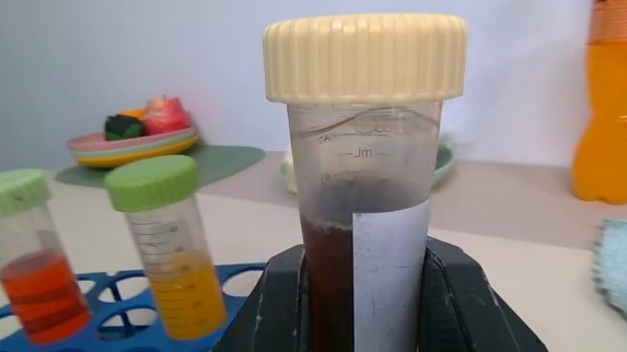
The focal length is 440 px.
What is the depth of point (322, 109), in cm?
6.7
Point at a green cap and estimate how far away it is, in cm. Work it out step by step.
Pixel: (154, 183)
Edge pixels: (109, 192), (197, 174)
Apparent span = √((197 - 109)² + (192 - 174)²) = 90 px
True span ≈ 3.2 cm
Depth = focal length × true span / apparent span = 440 × 3.2 / 90 = 15.6 cm
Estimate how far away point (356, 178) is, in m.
0.07
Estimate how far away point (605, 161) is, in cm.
36.5
